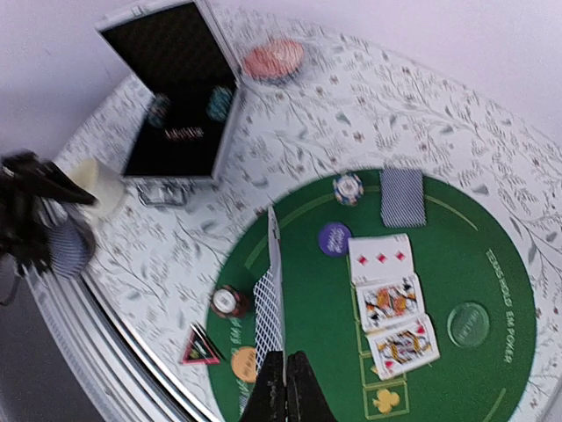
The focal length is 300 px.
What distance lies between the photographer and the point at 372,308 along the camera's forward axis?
14.26 inches

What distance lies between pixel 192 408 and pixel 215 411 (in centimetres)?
5.1

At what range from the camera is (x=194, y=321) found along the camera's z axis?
405mm

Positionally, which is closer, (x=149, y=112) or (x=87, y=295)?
(x=87, y=295)

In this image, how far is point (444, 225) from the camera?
38.4cm

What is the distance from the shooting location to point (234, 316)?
0.361 metres

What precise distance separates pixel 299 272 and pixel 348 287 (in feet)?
0.227

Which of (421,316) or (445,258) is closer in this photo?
(421,316)

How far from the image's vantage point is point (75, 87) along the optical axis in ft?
2.036

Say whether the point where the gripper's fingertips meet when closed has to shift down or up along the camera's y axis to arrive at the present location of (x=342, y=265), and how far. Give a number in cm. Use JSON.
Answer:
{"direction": "down", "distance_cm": 2.3}

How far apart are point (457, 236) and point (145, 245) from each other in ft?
1.611

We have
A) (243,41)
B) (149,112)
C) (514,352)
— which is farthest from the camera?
(243,41)

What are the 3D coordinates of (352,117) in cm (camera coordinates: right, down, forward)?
(11.9, -15.6, 48.5)

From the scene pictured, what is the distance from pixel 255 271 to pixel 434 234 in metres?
0.257

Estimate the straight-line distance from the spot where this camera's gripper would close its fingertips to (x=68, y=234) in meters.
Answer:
0.209

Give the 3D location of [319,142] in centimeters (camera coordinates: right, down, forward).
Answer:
(6.0, -10.8, 47.8)

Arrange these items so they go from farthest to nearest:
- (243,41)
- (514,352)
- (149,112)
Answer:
1. (243,41)
2. (149,112)
3. (514,352)

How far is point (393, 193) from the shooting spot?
0.409m

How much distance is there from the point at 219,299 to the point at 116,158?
40.7cm

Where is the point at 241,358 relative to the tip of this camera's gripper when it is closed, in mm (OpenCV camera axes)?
(-56, 149, 276)

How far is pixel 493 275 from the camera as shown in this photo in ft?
1.118

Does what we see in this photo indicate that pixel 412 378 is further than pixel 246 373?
No

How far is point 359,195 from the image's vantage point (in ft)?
1.279

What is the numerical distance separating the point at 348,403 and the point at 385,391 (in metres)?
0.050

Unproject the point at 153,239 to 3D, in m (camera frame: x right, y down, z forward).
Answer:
(-0.217, 0.051, 0.471)

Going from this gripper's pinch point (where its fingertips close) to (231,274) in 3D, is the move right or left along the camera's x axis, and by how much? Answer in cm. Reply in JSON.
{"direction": "left", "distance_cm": 7.5}

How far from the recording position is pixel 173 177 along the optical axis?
47.0 cm
